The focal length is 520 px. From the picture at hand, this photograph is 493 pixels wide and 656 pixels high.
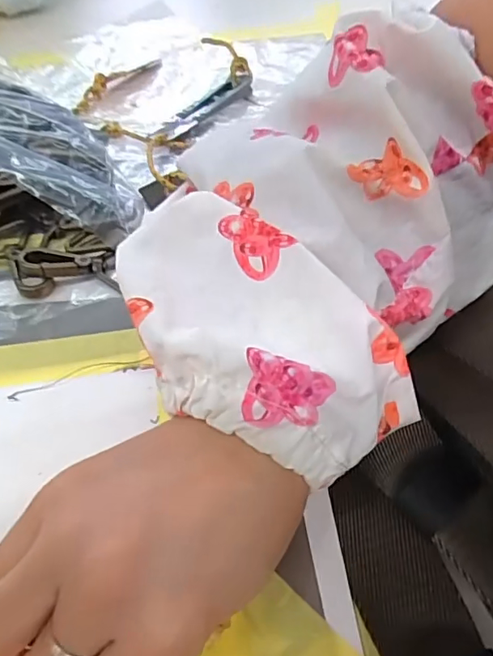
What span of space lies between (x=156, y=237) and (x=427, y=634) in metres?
0.17

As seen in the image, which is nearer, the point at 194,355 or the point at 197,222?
the point at 194,355

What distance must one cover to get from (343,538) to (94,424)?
12.1cm

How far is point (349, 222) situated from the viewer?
0.621 feet

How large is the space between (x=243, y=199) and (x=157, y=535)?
13.1cm

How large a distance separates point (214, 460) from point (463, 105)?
170 millimetres

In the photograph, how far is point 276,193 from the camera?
0.652 feet

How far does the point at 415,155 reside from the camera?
188 millimetres

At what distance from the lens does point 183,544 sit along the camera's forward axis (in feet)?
0.43

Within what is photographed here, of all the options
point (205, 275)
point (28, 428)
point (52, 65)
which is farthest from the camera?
point (52, 65)

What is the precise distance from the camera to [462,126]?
0.21 metres

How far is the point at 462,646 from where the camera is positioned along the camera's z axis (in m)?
0.15

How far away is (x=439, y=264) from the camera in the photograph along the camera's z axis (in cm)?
19.0

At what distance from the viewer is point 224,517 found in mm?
140

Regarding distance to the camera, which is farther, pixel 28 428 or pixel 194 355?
pixel 28 428

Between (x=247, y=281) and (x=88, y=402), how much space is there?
105mm

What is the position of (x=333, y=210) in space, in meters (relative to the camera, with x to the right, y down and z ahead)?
(0.031, -0.039, 0.188)

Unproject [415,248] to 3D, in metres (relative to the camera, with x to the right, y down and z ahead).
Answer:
(0.062, -0.027, 0.192)

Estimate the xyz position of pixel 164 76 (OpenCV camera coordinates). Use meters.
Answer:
(-0.063, -0.194, 0.448)

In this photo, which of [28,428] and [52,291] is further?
[52,291]

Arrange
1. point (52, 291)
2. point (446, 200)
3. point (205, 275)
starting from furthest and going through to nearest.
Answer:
point (52, 291), point (446, 200), point (205, 275)

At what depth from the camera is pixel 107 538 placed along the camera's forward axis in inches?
5.09
